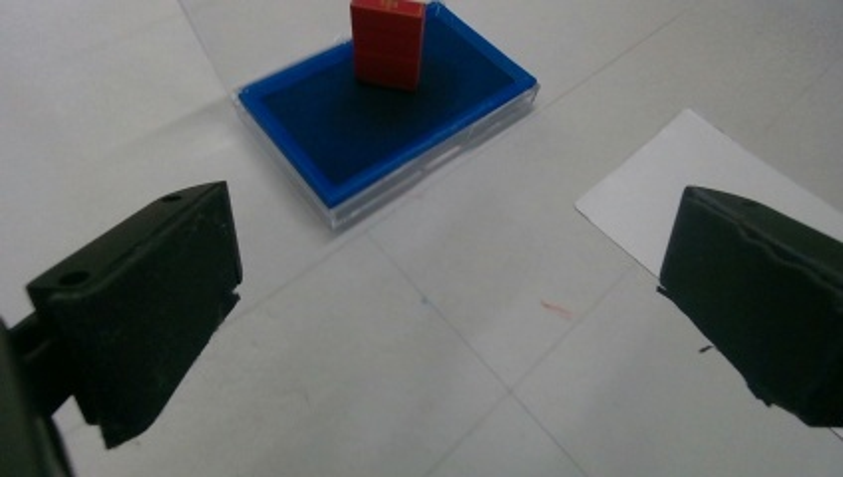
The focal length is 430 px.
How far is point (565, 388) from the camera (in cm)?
17.0
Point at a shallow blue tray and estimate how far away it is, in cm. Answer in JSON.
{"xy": [329, 150], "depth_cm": 20.0}
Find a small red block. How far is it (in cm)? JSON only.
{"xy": [390, 40], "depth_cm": 19.7}
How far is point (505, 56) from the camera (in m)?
0.24
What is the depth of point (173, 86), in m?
0.23
